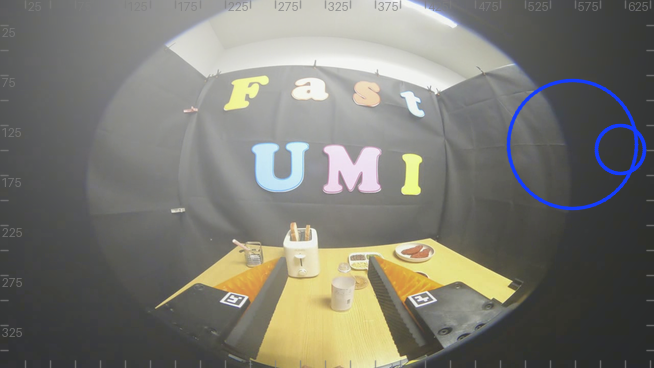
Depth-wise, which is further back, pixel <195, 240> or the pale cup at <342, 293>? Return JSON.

{"result": "pixel <195, 240>"}

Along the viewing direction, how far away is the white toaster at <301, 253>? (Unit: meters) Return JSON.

{"result_m": 0.518}

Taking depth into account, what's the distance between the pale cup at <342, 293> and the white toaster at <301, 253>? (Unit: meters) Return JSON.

{"result_m": 0.239}

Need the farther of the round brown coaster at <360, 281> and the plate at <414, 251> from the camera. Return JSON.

{"result": "plate"}

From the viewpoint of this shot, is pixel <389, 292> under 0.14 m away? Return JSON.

{"result": true}

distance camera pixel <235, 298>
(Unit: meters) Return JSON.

{"result_m": 0.062}

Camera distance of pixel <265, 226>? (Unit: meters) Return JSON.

{"result_m": 0.853}

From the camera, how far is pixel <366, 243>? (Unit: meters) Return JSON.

{"result_m": 0.964}

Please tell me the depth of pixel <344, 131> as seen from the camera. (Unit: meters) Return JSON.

{"result_m": 0.906}

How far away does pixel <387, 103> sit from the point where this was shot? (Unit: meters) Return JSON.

{"result_m": 0.943}

